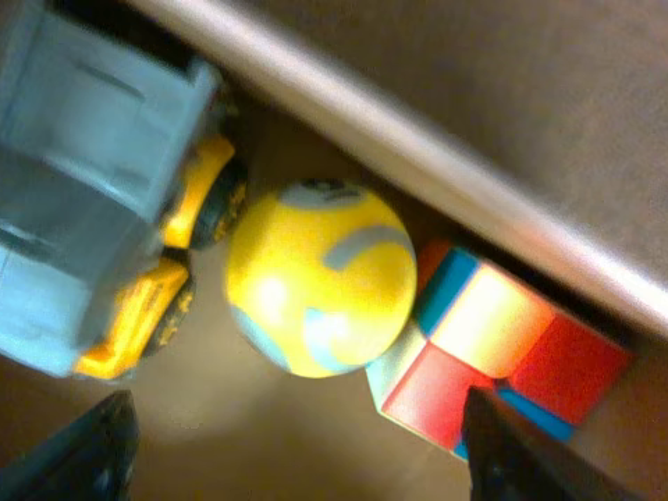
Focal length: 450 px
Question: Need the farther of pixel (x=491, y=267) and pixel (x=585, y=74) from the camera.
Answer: Pixel (x=585, y=74)

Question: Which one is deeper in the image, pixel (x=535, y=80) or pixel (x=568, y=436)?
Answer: Pixel (x=535, y=80)

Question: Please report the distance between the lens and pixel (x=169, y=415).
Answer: Roughly 182mm

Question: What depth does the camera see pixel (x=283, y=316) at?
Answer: Roughly 118mm

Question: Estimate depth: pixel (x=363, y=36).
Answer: Roughly 160mm

